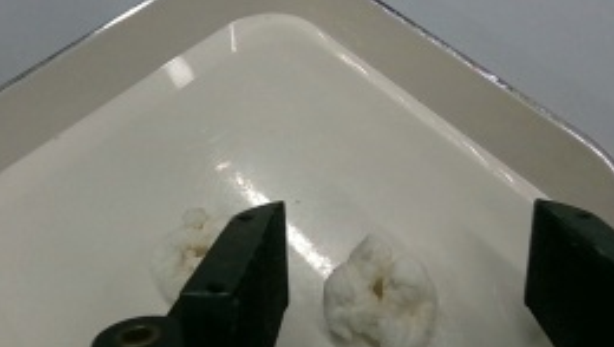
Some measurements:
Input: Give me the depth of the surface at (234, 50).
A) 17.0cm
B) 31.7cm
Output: A
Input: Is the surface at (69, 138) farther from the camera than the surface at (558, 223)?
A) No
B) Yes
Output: B
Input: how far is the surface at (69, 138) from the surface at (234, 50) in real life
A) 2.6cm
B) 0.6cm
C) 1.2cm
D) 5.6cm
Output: D
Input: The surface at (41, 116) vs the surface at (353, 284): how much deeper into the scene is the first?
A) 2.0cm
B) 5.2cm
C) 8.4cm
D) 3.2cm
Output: B
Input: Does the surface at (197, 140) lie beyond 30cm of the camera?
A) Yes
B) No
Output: B
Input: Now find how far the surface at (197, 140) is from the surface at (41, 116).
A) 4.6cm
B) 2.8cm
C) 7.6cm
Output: A
